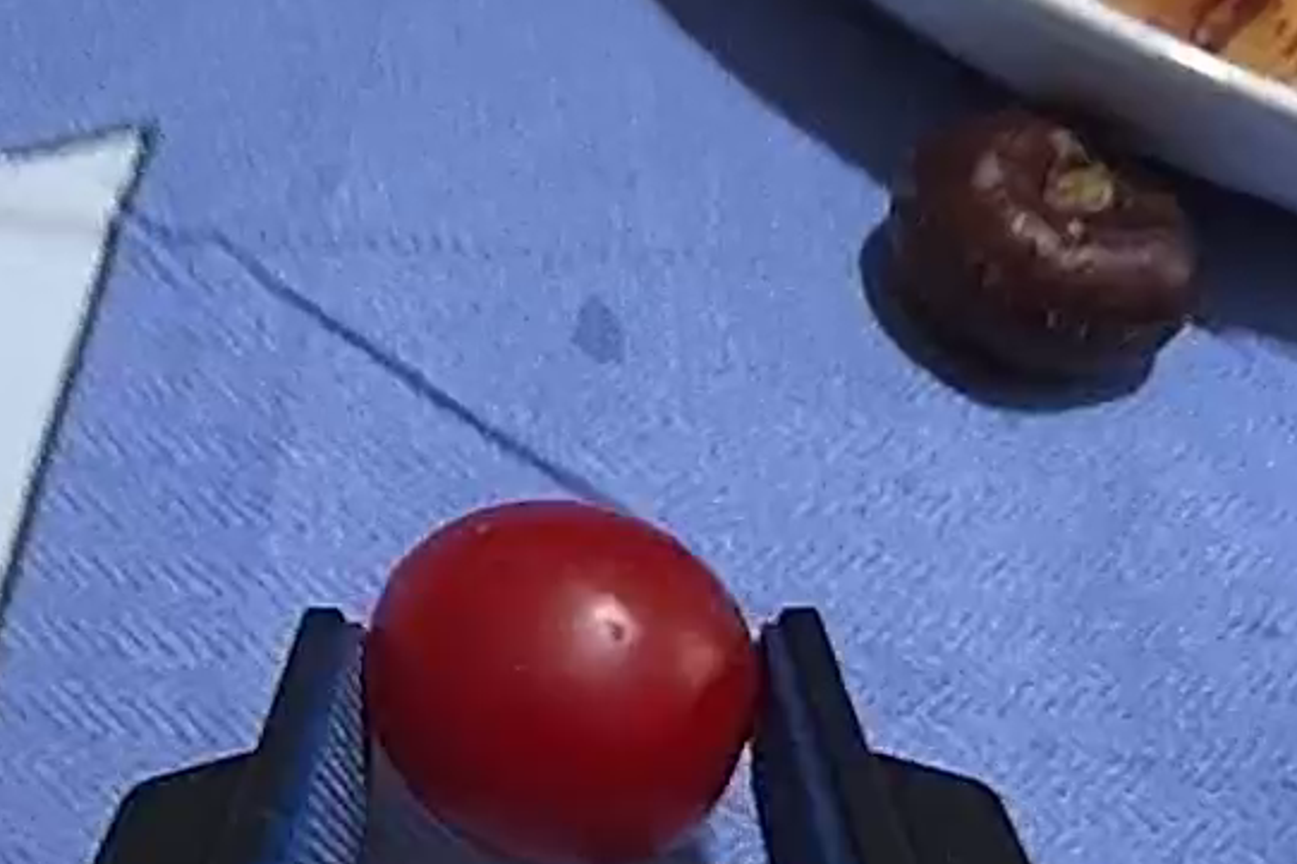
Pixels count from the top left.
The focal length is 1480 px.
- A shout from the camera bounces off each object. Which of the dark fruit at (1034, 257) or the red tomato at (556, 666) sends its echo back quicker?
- The red tomato.
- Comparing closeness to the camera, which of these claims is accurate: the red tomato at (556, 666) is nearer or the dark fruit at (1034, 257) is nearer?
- The red tomato is nearer.
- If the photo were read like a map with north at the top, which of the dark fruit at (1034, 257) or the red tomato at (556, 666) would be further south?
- The red tomato.
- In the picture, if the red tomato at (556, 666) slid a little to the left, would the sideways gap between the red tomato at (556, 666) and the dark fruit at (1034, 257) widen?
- Yes.
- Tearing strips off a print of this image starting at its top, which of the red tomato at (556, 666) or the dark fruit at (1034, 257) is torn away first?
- The dark fruit.
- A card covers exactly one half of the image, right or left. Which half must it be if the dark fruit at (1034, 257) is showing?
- Left.
